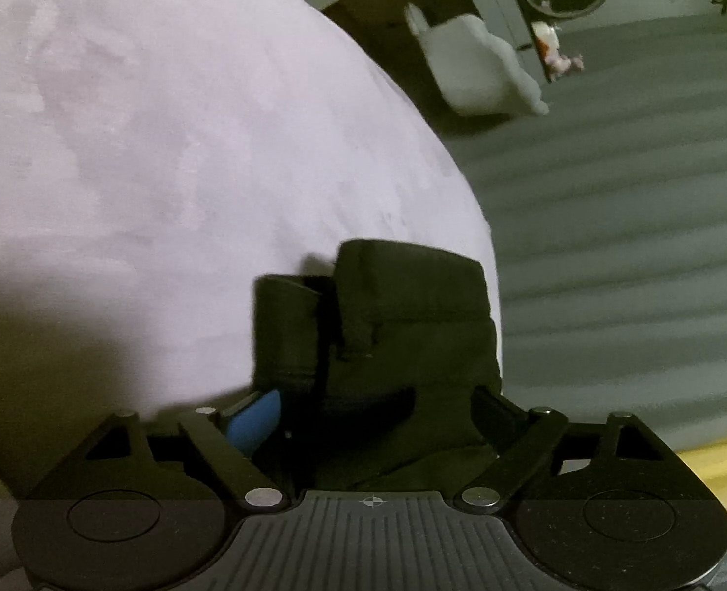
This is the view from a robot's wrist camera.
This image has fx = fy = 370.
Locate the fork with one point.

Not in the image

